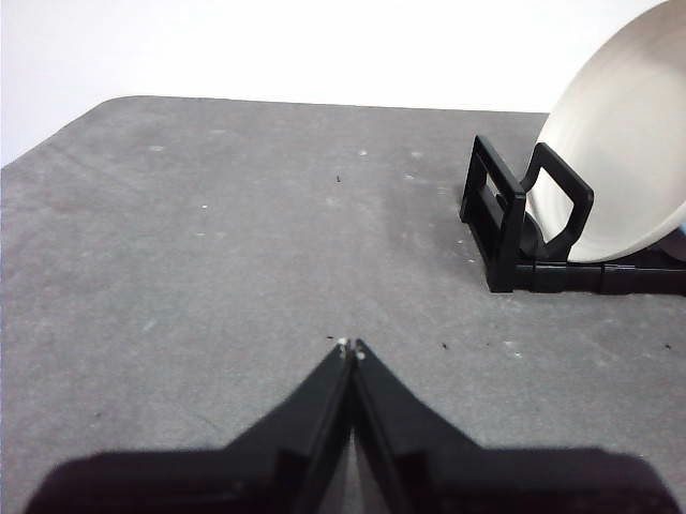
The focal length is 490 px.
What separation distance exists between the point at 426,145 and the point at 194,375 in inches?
17.27

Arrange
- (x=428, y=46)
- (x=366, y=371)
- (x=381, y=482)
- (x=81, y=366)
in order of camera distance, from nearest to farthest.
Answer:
1. (x=381, y=482)
2. (x=366, y=371)
3. (x=81, y=366)
4. (x=428, y=46)

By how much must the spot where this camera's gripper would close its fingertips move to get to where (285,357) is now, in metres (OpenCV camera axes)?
(-0.039, 0.033, 0.159)

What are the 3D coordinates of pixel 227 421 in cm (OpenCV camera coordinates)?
(-6.4, 8.4, 25.2)

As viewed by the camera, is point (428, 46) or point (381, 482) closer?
point (381, 482)

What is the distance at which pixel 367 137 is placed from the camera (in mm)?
627

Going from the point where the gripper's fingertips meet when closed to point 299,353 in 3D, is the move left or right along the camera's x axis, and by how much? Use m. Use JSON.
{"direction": "left", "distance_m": 0.031}

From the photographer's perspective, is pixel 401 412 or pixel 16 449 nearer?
pixel 401 412

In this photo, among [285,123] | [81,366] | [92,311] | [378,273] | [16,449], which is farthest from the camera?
[285,123]

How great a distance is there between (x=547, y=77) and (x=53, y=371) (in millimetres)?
737

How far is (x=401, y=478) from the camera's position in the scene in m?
0.068

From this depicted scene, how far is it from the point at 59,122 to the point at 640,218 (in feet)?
2.573

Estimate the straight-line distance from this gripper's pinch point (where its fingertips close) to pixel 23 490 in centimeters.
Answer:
18.4

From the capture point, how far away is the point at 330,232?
42.0 centimetres

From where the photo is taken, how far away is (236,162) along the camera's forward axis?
537 mm

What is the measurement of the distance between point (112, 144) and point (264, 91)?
0.852 ft

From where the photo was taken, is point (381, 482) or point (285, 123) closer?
point (381, 482)

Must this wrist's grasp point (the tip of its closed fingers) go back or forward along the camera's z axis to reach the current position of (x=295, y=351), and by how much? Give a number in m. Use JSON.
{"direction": "forward", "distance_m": 0.163}

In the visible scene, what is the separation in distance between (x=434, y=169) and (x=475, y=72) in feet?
0.890

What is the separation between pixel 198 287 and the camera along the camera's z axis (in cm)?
34.4

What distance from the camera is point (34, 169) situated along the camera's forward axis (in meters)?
0.492

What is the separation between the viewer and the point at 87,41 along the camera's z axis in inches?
27.28

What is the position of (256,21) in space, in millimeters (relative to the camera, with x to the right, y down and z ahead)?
(-133, -333, 689)

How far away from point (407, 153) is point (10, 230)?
40.8 centimetres

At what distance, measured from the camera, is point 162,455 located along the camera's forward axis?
0.057m

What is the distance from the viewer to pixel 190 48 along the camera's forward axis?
704mm

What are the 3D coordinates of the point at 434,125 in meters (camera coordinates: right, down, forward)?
(0.116, -0.184, 0.678)
